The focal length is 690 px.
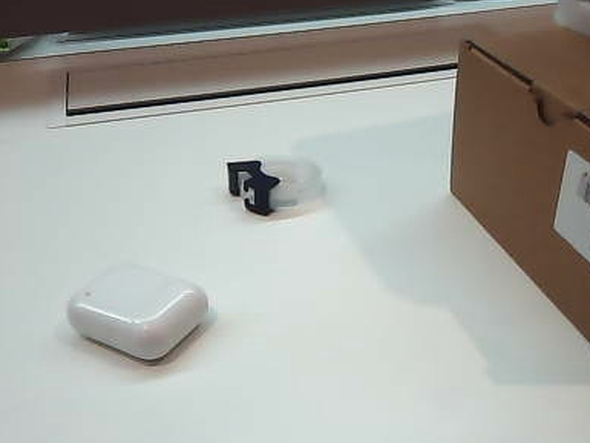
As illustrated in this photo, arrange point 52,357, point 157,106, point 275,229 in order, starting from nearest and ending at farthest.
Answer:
point 52,357
point 275,229
point 157,106

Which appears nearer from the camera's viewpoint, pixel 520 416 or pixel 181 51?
pixel 520 416

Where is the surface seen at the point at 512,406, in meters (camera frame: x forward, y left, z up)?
(0.266, -0.086, -0.073)

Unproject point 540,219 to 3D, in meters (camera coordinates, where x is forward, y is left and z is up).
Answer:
(0.317, -0.114, 0.001)

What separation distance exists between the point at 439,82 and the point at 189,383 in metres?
0.364

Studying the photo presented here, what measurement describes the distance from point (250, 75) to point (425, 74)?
143mm

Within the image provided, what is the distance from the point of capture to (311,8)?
2.246ft

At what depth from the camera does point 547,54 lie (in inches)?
13.29

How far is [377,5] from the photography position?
0.714 meters

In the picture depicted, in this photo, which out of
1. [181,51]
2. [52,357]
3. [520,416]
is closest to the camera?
[520,416]

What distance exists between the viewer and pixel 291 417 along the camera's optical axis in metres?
0.268

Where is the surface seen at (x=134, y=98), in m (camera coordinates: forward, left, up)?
(0.554, 0.122, 0.092)

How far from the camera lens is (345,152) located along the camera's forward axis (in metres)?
0.463

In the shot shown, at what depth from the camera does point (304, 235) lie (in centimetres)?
37.9

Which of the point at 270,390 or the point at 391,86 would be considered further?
the point at 391,86

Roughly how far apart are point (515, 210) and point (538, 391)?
10.0 cm

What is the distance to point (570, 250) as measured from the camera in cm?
29.7

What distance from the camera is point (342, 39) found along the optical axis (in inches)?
26.01

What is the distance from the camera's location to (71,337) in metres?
0.317

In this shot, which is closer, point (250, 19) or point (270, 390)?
point (270, 390)

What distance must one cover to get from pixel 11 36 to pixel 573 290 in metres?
0.542

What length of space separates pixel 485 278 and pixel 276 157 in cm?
17.7

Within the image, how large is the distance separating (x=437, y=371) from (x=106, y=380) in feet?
0.453
